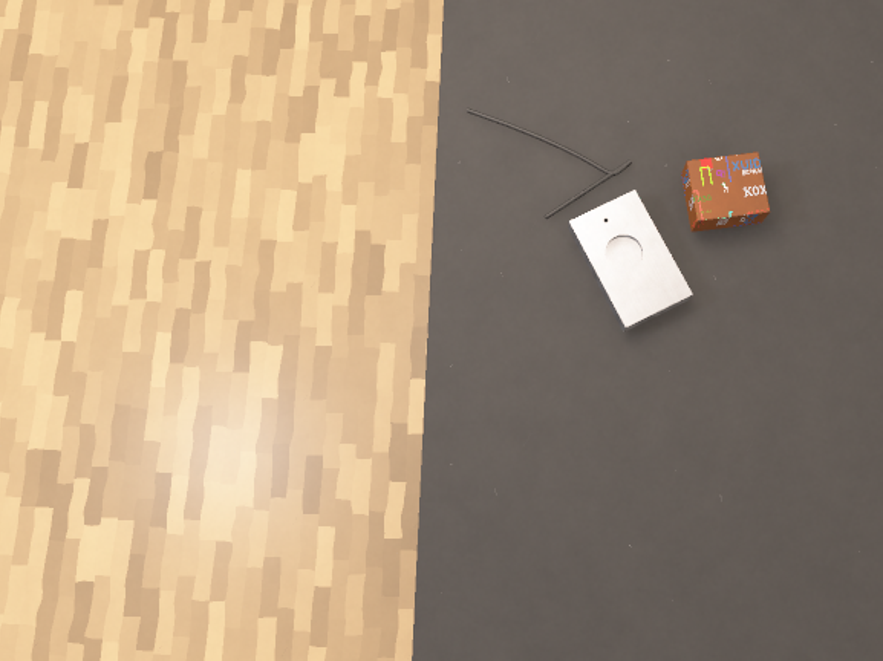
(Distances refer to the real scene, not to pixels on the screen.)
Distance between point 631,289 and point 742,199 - 15.9 centimeters
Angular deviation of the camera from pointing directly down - 12 deg
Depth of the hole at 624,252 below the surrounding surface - 0.9 centimeters
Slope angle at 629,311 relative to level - 1 deg
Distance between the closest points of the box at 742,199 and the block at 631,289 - 4.0 centimeters
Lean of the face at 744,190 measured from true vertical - 90 deg
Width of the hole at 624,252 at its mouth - 4.2 centimeters
